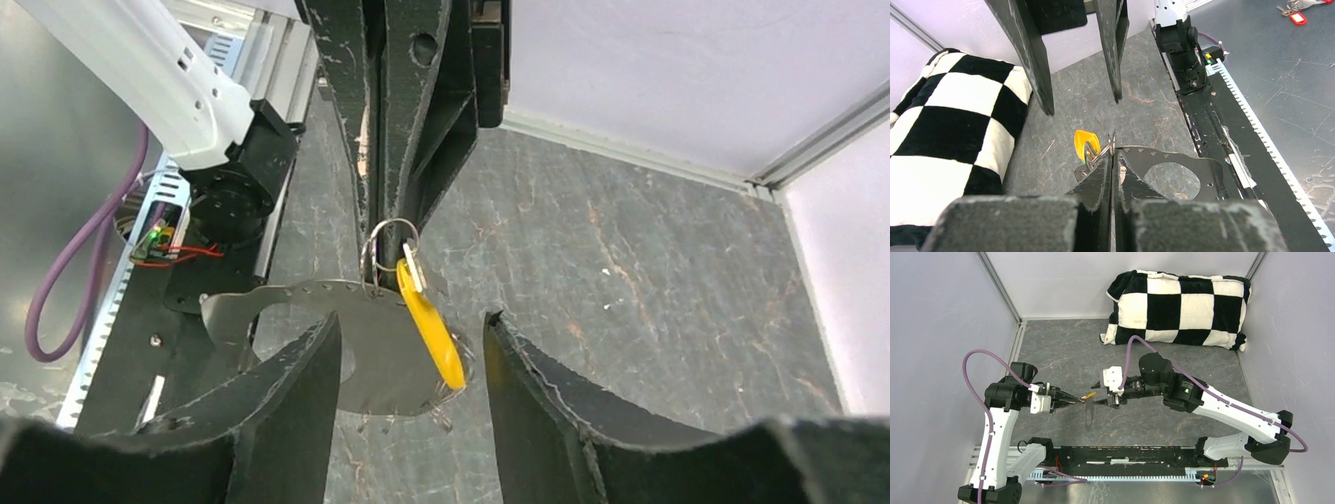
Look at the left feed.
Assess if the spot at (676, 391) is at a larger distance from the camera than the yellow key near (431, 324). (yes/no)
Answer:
yes
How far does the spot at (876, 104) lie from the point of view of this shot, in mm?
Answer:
Around 724 millimeters.
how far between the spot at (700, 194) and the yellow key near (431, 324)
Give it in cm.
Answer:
Straight line: 70.6 centimeters.
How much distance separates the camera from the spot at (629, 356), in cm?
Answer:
About 60.3 centimeters from the camera.
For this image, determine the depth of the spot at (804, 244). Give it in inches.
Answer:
31.2 inches.
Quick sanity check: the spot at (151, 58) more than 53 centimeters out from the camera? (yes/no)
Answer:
no
